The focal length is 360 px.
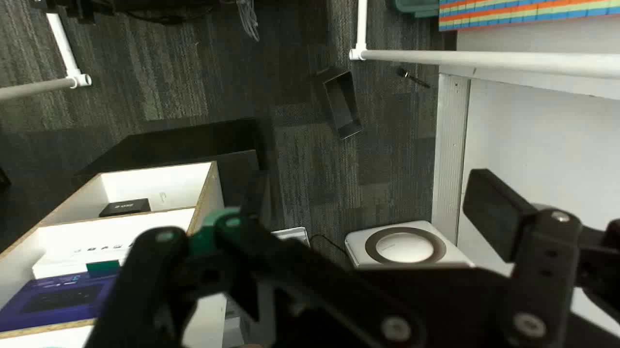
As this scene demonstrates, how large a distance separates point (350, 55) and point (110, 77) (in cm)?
84.4

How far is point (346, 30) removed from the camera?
4.206 ft

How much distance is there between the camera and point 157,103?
50.02 inches

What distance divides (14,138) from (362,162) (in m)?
1.27

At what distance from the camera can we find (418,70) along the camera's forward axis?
54.19 inches

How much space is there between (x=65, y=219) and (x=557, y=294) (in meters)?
0.87

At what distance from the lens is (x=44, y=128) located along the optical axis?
4.097 ft

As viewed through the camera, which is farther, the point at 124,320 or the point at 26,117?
the point at 26,117

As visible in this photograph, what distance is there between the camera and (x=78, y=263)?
61.2cm

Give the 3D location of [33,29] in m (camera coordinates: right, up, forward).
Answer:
(-0.896, 0.472, 1.144)

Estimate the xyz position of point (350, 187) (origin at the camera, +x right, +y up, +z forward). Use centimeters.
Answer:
(16.3, -4.9, 149.3)

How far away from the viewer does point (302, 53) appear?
1284mm

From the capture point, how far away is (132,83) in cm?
124.0

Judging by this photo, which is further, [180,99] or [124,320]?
[180,99]

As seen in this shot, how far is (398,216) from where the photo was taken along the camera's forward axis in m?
1.57

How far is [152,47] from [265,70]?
38.5 centimetres

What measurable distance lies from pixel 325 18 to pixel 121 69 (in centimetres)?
72.9

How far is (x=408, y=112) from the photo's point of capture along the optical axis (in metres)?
1.44

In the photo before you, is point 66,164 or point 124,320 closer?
point 124,320

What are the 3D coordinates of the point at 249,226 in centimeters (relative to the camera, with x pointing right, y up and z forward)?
(-1.9, -1.6, 10.8)

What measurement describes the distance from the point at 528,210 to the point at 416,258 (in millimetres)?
1270
